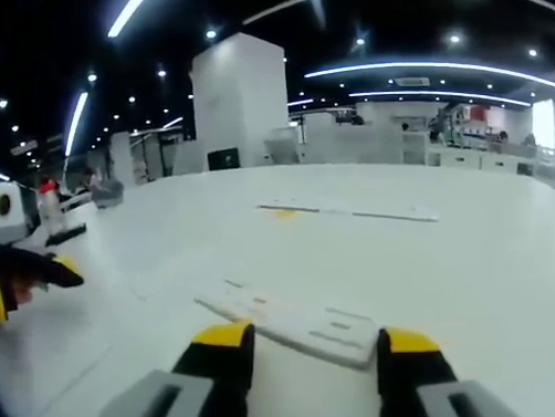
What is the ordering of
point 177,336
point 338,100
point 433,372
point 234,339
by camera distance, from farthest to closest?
point 338,100
point 177,336
point 234,339
point 433,372

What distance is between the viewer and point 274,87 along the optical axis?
2718 mm

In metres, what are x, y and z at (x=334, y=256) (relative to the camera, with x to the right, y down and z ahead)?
(0.052, 0.044, 0.208)

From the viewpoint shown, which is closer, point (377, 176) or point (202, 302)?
point (202, 302)

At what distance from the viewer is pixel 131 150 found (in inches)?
169.80

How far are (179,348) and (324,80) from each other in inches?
211.52

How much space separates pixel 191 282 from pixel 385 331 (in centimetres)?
16.7

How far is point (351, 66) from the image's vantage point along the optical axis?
11.916 feet

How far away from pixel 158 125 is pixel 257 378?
5395mm

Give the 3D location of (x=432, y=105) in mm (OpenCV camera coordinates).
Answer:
(3344, -2375, 3955)

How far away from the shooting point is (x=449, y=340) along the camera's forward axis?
88 millimetres

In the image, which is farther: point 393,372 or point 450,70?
point 450,70

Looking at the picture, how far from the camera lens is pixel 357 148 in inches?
40.16

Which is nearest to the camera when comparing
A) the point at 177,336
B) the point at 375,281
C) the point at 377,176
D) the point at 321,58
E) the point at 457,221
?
the point at 177,336

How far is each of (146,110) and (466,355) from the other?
5.453 m

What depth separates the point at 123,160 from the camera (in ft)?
13.876

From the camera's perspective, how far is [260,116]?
2.574 meters

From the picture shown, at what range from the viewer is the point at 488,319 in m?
0.088

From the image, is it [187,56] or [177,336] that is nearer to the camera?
[177,336]

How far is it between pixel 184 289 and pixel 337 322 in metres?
0.135

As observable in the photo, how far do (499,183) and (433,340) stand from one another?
1.766ft

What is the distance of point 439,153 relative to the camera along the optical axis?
5.739 ft

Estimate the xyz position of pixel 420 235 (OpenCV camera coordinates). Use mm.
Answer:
(152, 28, 214)
